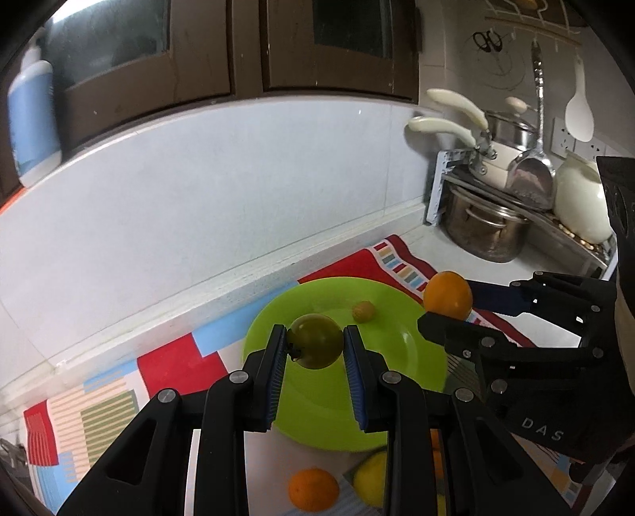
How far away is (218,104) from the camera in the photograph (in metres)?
0.204

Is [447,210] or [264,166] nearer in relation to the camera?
[264,166]

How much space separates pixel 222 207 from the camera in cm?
24.2

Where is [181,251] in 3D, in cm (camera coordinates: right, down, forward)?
(-14.5, -2.0, 23.6)

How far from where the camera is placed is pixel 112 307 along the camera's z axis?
20.5 cm

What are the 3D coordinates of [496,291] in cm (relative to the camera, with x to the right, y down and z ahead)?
(11.1, 1.3, 11.9)

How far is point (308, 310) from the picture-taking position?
0.299 metres

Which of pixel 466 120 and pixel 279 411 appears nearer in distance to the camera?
pixel 279 411

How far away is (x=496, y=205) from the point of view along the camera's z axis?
1.047 ft

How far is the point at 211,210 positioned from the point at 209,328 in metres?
0.141

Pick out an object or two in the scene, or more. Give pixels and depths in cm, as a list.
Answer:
- lime-green round plate [324,408]: 20.5 cm

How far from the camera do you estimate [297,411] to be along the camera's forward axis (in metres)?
0.198

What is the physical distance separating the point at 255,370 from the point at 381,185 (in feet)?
1.208

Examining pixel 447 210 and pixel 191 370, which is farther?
pixel 447 210

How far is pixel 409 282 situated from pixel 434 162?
11.25 inches

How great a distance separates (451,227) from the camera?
1.413 ft

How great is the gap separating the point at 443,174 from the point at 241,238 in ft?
1.256

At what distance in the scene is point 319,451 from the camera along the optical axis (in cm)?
17.5
